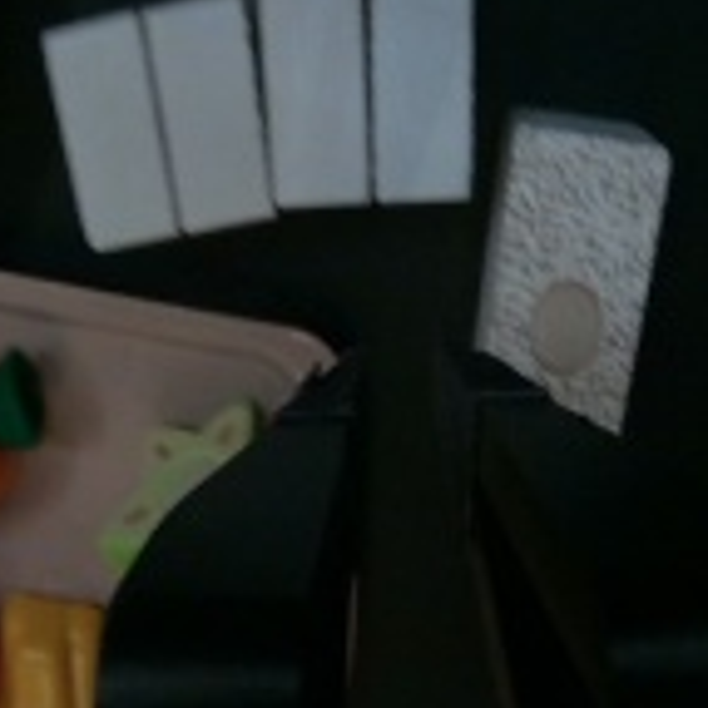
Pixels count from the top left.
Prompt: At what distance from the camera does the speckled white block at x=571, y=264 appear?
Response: 19.1 centimetres.

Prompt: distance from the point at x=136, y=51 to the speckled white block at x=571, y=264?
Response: 11.0 centimetres.

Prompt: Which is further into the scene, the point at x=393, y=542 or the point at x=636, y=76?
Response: The point at x=393, y=542.

